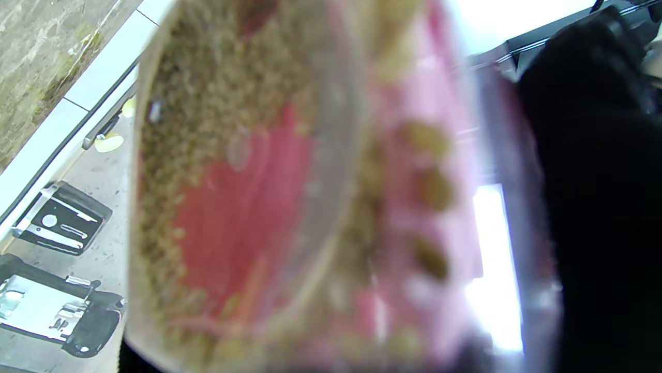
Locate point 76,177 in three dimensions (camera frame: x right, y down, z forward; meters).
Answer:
(-0.445, -0.014, 0.510)

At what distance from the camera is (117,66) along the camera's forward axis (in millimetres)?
555

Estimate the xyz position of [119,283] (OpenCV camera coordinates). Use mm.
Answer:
(-380, 184, 529)

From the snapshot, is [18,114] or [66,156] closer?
[18,114]

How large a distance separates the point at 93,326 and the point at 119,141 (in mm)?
344

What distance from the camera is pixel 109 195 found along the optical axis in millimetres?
529

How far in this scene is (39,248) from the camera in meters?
0.477

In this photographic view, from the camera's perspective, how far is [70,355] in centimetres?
49.2

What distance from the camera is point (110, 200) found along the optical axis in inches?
20.83

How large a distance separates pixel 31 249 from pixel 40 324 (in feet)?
0.425

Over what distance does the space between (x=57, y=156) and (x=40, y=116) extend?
13.6 cm

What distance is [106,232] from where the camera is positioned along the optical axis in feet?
1.715

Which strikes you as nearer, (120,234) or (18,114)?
(18,114)

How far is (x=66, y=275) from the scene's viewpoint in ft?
1.614

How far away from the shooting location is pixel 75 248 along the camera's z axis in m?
0.500

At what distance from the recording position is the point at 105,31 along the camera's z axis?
1.383 feet

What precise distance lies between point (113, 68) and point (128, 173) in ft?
0.690

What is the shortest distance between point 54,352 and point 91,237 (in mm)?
204

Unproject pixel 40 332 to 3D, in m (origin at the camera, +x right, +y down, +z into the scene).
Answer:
(-0.481, 0.252, 0.473)

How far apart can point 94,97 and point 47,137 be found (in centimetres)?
10.5
